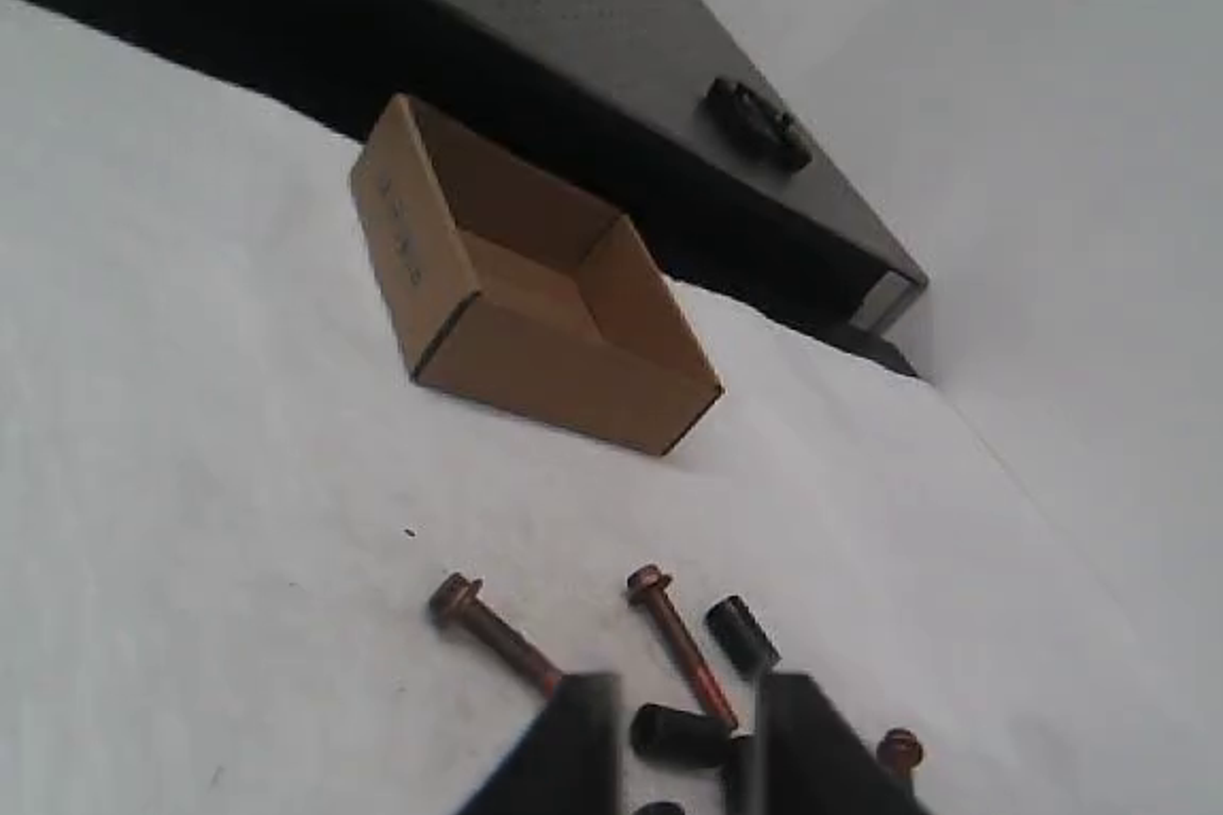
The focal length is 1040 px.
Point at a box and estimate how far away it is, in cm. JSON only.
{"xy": [428, 250], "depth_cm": 46.3}
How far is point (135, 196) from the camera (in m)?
0.425
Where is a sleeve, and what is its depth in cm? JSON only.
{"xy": [681, 737], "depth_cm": 38.1}
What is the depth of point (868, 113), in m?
1.147
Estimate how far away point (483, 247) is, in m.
0.589
